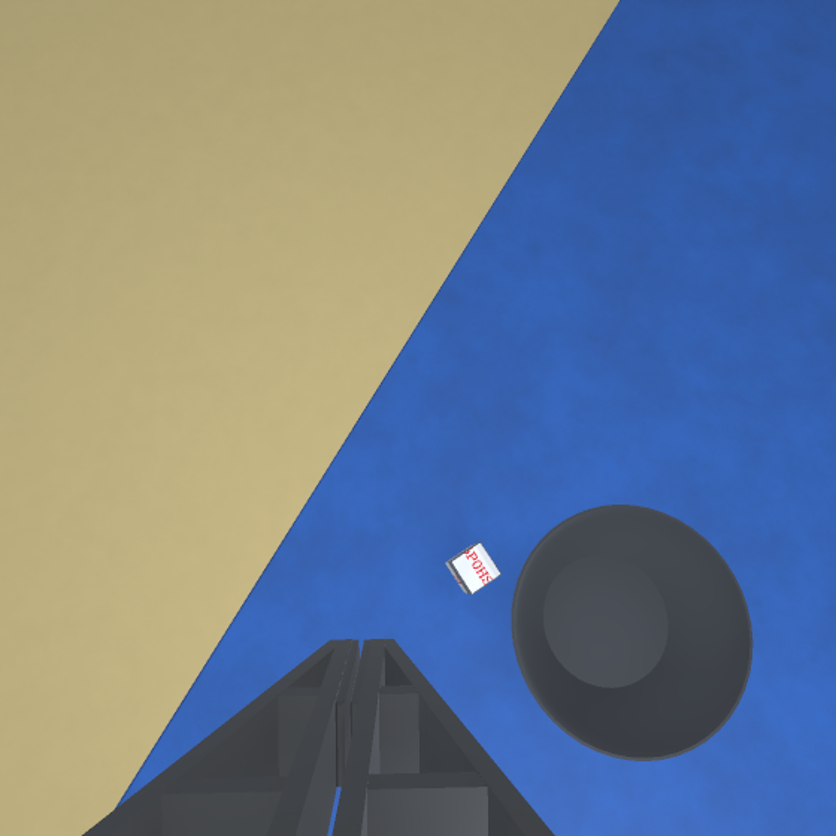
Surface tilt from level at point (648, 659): 1 degree
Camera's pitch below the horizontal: 75 degrees
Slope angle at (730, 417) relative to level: 0 degrees
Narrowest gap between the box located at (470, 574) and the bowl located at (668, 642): 12 millimetres
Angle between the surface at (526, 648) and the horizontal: 62 degrees
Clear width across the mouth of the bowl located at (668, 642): 171 millimetres
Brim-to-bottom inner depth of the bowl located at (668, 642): 57 millimetres
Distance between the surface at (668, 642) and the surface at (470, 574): 183 millimetres
